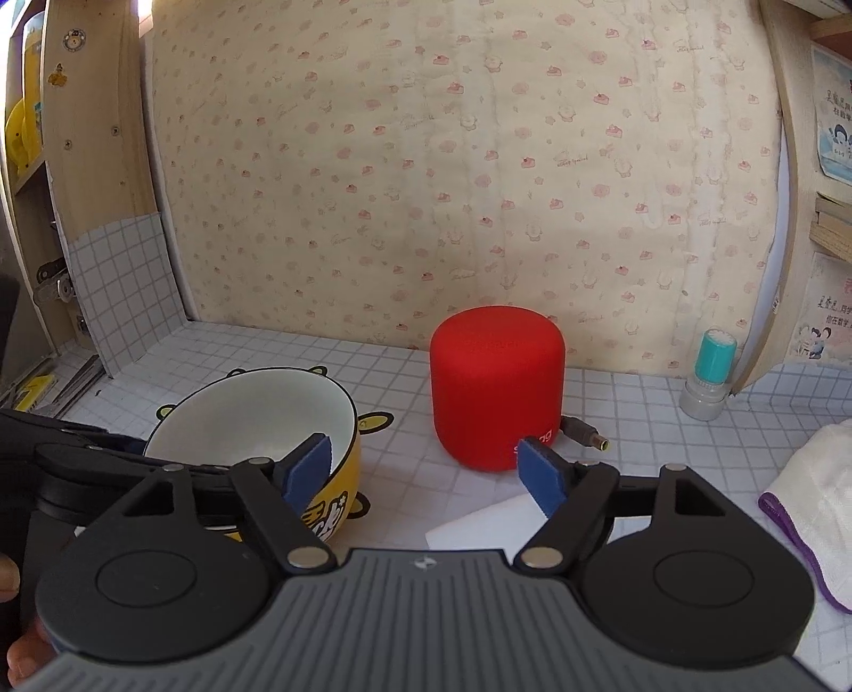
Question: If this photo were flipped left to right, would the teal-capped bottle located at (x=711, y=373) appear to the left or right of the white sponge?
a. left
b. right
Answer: a

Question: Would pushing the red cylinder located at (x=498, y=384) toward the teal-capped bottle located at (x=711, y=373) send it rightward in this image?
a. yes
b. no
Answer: a

